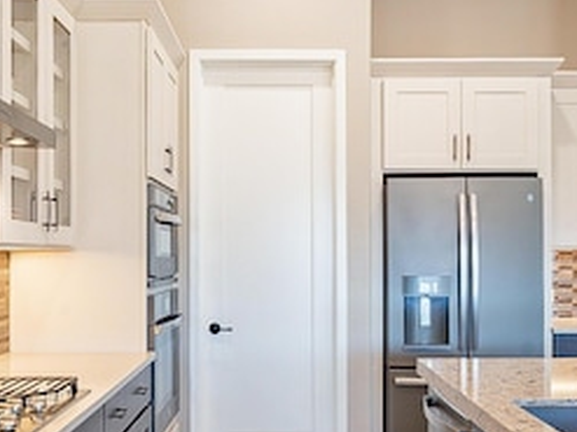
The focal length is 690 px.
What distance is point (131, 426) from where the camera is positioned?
257 cm

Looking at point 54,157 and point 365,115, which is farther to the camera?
point 365,115

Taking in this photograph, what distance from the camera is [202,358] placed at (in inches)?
147

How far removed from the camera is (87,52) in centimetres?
302

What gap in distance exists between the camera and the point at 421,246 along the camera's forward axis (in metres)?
3.79

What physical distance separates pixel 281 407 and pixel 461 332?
3.55 ft

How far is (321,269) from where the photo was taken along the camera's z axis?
3837 millimetres

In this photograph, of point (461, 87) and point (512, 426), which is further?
point (461, 87)

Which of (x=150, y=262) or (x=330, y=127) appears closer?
(x=150, y=262)

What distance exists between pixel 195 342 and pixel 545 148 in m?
2.26

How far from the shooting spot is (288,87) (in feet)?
12.9

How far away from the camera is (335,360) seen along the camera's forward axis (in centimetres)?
374

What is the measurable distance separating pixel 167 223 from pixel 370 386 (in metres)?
1.43

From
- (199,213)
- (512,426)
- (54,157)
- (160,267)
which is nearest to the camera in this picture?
(512,426)

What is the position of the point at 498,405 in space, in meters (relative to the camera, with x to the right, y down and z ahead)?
(0.56, 0.50, 1.79)

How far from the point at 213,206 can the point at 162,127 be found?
2.24 ft

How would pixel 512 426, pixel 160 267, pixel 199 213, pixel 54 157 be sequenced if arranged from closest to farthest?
pixel 512 426, pixel 54 157, pixel 160 267, pixel 199 213

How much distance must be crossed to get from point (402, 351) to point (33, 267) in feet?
6.49

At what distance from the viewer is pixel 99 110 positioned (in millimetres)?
3000

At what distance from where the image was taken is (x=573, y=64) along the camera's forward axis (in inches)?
177

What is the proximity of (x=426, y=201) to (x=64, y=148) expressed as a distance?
196cm

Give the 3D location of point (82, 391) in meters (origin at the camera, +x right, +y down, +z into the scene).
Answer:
(-0.65, 0.56, 2.15)

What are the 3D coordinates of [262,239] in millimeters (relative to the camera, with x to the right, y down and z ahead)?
(-142, 138, 3875)
